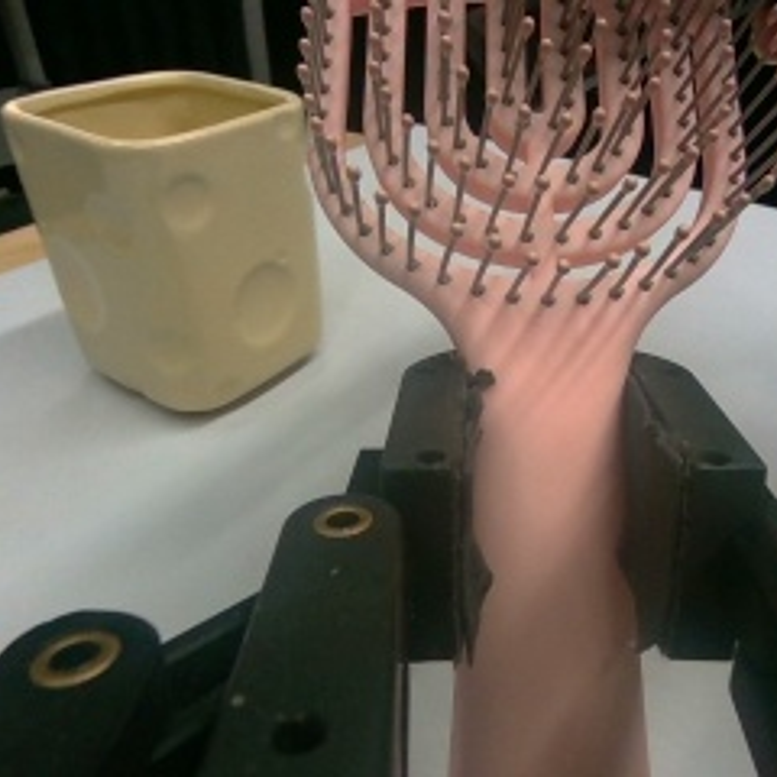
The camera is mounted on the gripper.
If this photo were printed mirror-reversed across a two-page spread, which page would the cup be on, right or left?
right
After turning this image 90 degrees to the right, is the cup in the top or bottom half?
top
